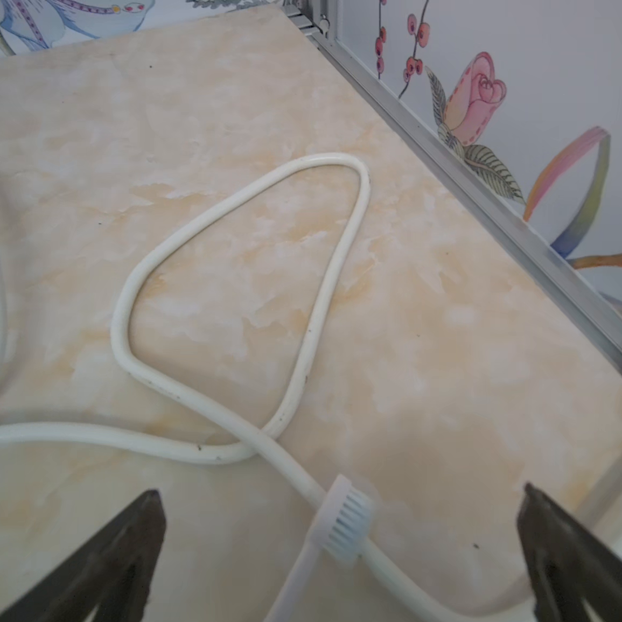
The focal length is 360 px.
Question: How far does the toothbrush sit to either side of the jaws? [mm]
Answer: left 1

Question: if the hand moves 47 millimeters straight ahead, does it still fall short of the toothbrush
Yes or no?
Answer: no

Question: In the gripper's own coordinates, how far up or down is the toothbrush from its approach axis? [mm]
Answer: down 32

